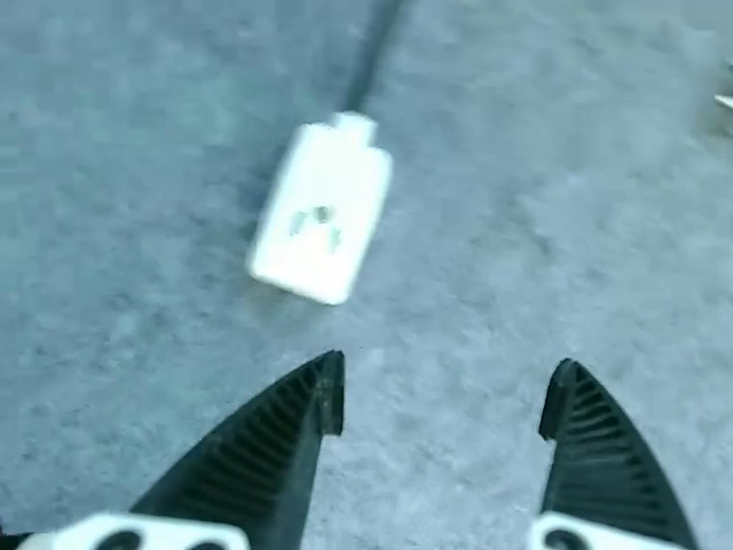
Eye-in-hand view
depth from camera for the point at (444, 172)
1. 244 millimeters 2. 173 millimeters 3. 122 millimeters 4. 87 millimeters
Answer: 2. 173 millimeters
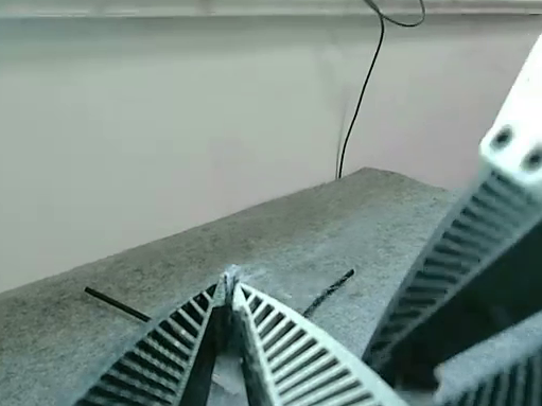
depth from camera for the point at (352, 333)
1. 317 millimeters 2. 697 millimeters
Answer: 1. 317 millimeters
